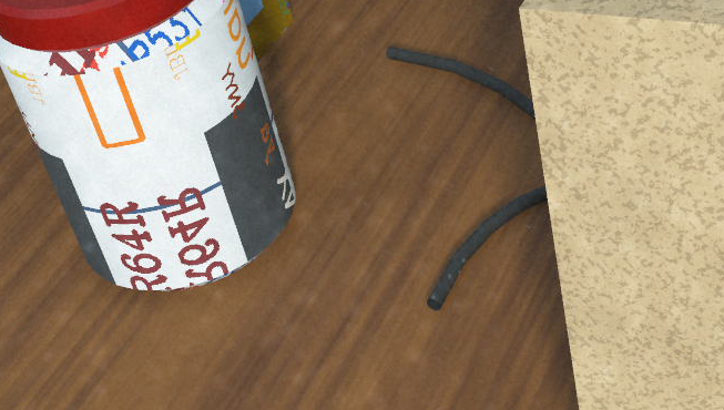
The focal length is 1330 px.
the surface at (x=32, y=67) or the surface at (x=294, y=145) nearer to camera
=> The surface at (x=32, y=67) is closest.
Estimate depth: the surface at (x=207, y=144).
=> Close to 43 cm.
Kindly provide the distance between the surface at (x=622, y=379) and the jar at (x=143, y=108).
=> About 19 cm apart.
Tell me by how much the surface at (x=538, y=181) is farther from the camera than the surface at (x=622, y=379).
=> The surface at (x=538, y=181) sits 19 cm further back.
